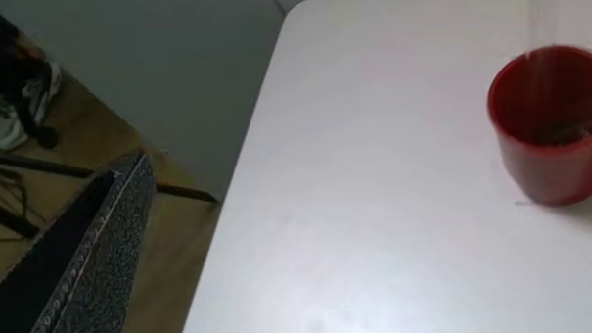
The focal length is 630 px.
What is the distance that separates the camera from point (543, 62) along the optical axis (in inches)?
16.03

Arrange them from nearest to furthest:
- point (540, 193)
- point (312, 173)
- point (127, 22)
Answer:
point (540, 193) < point (312, 173) < point (127, 22)

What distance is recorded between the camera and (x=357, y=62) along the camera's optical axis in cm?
59.6

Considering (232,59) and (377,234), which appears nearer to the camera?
(377,234)

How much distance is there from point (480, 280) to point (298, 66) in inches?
11.24

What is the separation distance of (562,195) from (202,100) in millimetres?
621

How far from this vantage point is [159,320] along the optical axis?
4.947ft

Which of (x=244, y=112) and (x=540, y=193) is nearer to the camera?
(x=540, y=193)

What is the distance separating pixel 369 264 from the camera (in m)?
0.48

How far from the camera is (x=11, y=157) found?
1365mm

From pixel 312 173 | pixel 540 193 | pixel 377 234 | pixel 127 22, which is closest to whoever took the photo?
pixel 540 193

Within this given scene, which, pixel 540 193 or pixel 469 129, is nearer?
pixel 540 193

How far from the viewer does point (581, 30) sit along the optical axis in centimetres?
51.5

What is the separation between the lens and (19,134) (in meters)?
2.04

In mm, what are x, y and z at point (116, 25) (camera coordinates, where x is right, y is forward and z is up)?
(-220, 815, 174)

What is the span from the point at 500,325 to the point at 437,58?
25.0 cm

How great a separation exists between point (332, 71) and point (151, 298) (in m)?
1.10

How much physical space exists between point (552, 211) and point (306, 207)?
199mm

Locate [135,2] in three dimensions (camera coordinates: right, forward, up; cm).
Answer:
(-18.3, 75.6, 18.9)

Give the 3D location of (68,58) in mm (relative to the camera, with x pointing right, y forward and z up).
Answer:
(-319, 929, 152)

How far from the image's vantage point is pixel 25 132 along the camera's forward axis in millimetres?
1991

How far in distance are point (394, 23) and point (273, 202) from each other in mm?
209

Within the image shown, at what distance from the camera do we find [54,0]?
80.3cm
